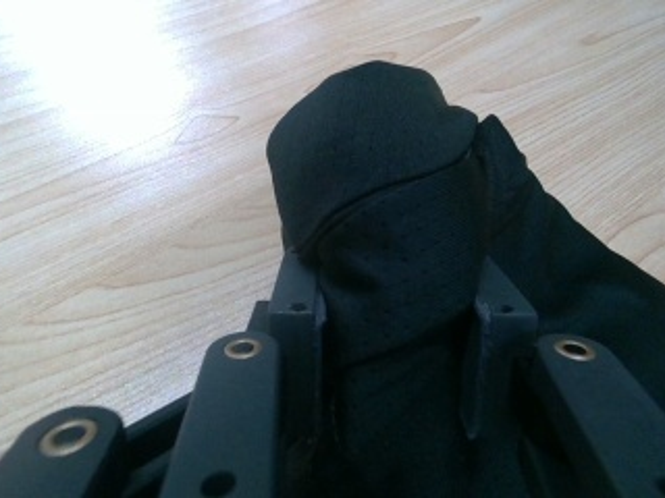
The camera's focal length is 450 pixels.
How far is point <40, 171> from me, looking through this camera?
About 188 millimetres.
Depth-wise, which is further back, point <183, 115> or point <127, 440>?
Point <183, 115>.
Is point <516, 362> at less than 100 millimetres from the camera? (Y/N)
Y.
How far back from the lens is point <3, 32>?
About 242 millimetres.
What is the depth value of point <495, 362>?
About 79 millimetres.
